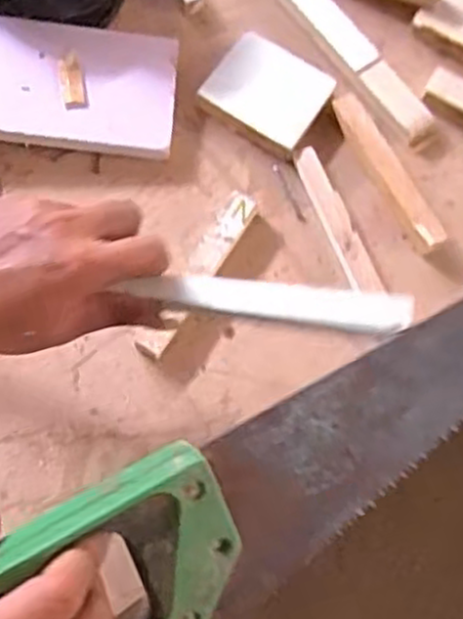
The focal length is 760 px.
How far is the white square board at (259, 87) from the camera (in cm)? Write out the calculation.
Endpoints: (220, 60), (315, 123)
Actual size ≈ 9.3 cm
Size in pixels = √((315 − 220)² + (123 − 60)²) = 114 px
Distance from the camera = focal length × actual size / size in pixels = 760 × 9.3 / 114 = 62.0 cm
